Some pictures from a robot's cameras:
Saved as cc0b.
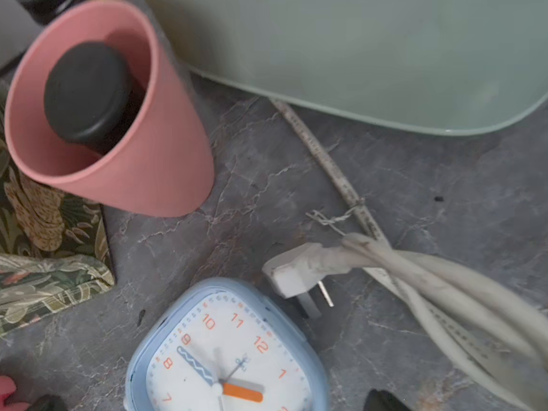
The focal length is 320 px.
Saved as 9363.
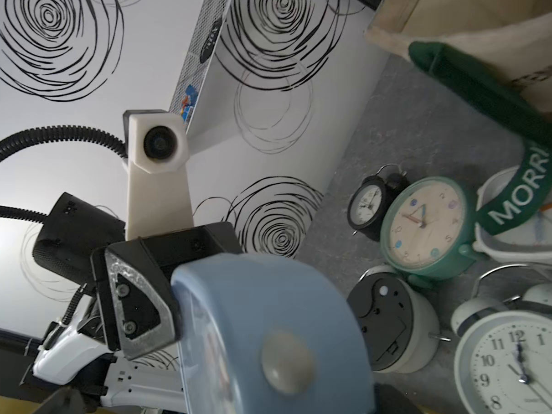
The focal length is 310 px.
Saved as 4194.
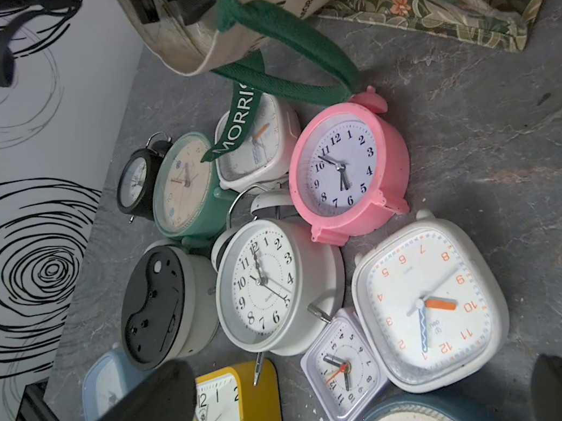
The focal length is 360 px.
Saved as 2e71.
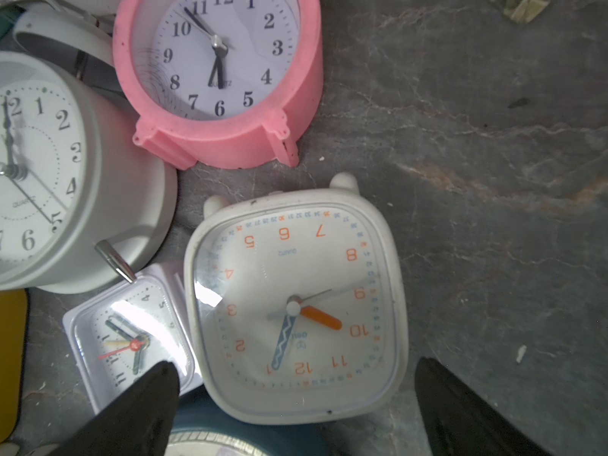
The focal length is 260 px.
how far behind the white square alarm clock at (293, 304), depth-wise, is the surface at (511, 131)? 0.034 meters.
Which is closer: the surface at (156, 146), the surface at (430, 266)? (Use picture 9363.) The surface at (156, 146).
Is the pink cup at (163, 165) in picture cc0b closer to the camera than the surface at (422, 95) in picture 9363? Yep.
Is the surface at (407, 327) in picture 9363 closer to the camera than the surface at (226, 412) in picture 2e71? Nope.
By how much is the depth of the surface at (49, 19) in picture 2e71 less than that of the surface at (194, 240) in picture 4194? 0.346 meters.
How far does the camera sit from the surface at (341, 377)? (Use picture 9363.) 0.082 meters.
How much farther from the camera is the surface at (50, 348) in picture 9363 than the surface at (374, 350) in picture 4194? 0.105 meters.
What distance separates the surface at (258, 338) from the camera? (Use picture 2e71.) 0.114 meters.
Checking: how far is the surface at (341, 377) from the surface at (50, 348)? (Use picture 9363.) 0.436 meters.
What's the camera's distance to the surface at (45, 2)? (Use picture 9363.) 0.566 meters.
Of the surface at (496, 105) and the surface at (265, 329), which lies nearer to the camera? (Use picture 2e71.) The surface at (265, 329).
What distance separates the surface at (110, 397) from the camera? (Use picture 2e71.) 0.124 meters.
